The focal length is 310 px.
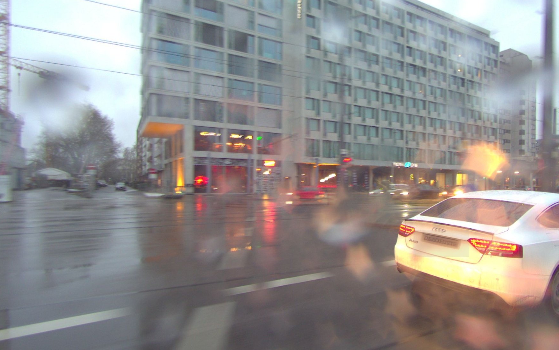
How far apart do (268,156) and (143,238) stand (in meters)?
18.8

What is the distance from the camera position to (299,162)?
152 ft

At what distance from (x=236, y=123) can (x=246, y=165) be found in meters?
6.29

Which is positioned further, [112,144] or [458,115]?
[112,144]

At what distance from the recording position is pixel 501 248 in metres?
3.00

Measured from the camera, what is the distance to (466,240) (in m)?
3.02

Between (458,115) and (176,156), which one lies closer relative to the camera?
(458,115)

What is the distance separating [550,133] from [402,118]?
44715 millimetres

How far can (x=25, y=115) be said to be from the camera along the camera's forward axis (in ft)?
92.3

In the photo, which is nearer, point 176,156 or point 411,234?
point 411,234

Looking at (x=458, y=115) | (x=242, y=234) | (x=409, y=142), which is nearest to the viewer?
(x=242, y=234)

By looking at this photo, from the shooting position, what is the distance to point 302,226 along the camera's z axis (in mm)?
15111

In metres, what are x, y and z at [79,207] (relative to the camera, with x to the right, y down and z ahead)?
(-19.09, 2.96, 30.83)

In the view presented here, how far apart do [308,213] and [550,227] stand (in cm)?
1203

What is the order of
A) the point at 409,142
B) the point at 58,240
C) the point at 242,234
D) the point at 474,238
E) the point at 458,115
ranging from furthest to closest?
the point at 409,142
the point at 58,240
the point at 458,115
the point at 242,234
the point at 474,238

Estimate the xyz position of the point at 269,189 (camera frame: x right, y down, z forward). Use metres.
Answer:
(-1.32, 1.99, 44.08)

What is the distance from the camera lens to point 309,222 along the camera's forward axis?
15.1m

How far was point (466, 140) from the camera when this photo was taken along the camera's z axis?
44.3 feet

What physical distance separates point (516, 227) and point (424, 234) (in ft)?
3.15

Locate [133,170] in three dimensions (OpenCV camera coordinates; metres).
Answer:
(-15.04, -0.40, 33.08)

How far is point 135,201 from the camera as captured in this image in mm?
33137

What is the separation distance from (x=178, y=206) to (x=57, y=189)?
1069 centimetres

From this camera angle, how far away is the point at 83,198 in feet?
101
